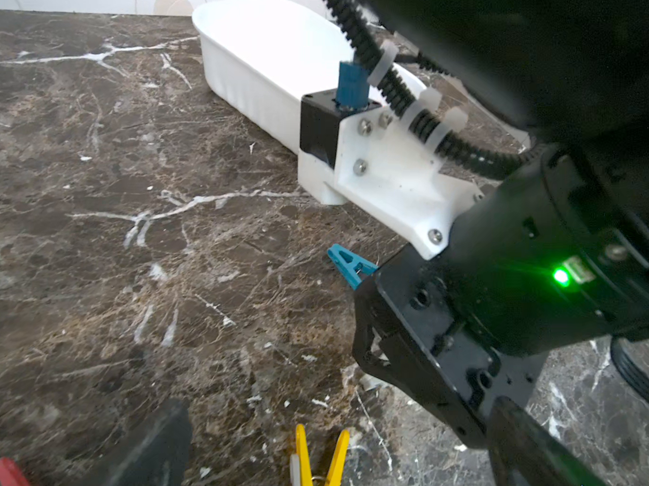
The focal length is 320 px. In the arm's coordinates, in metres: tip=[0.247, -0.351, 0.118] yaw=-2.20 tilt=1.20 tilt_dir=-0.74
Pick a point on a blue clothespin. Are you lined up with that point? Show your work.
Blue clothespin: pixel (350, 263)
Spot straight below the gripper: (280, 468)
Offset right in the picture ≈ 0.040 m
Offset up in the picture ≈ 0.130 m
Picture right, in the arm's axes = (cos(yaw), sin(yaw)) = (cos(-2.20), sin(-2.20)) = (-0.589, -0.808)
Picture up, in the arm's axes = (-sin(yaw), cos(yaw)) = (0.808, -0.589)
Move = offset right · picture right + offset up · picture up = 0.040 · (-0.589, -0.808) + 0.130 · (0.808, -0.589) = (0.081, -0.109) m
Target = tip + move = (0.247, -0.351) + (0.081, -0.109) = (0.328, -0.460) m
Length of the move = √(0.081² + (-0.109)²) = 0.136 m
Lined up (within 0.02 m)? 0.136 ≥ 0.02, so no
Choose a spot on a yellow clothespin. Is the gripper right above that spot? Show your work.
Yellow clothespin: pixel (319, 475)
Spot straight below the gripper: (280, 468)
Offset right in the picture ≈ 0.023 m
Offset up in the picture ≈ -0.002 m
Picture right, in the arm's axes = (cos(yaw), sin(yaw)) = (cos(-2.20), sin(-2.20)) = (-0.589, -0.808)
Picture up, in the arm's axes = (-sin(yaw), cos(yaw)) = (0.808, -0.589)
Move = offset right · picture right + offset up · picture up = 0.023 · (-0.589, -0.808) + (-0.002) · (0.808, -0.589) = (-0.015, -0.017) m
Target = tip + move = (0.247, -0.351) + (-0.015, -0.017) = (0.232, -0.368) m
Length of the move = √((-0.015)² + (-0.017)²) = 0.023 m
Lined up (within 0.02 m)? 0.023 ≥ 0.02, so no
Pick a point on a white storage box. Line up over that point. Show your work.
White storage box: pixel (260, 53)
Spot straight below the gripper: (280, 468)
Offset right in the picture ≈ -0.078 m
Offset up in the picture ≈ 0.415 m
Picture right, in the arm's axes = (cos(yaw), sin(yaw)) = (cos(-2.20), sin(-2.20)) = (-0.589, -0.808)
Picture up, in the arm's axes = (-sin(yaw), cos(yaw)) = (0.808, -0.589)
Move = offset right · picture right + offset up · picture up = -0.078 · (-0.589, -0.808) + 0.415 · (0.808, -0.589) = (0.381, -0.181) m
Target = tip + move = (0.247, -0.351) + (0.381, -0.181) = (0.628, -0.532) m
Length of the move = √(0.381² + (-0.181)²) = 0.422 m
Lined up before moving (within 0.02 m)? 0.422 ≥ 0.02, so no
